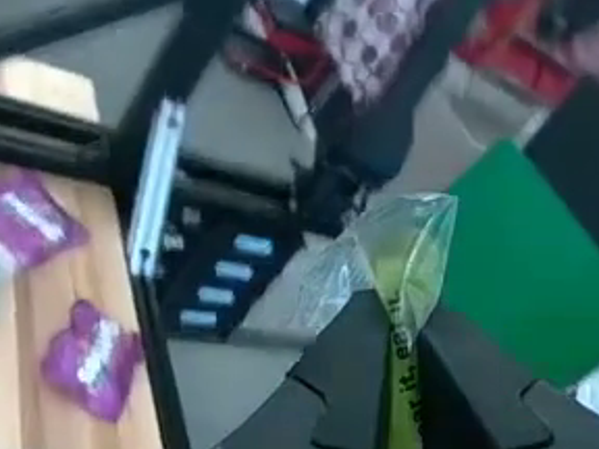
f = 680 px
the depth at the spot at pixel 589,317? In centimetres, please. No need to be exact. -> 176 centimetres
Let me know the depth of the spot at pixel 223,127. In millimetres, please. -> 2612 millimetres
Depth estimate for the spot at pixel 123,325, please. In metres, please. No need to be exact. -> 0.54 metres
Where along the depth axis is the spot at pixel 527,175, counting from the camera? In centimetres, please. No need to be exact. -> 204 centimetres
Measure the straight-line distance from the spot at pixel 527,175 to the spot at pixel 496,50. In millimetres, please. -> 2509 millimetres
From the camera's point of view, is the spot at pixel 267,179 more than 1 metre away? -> nope
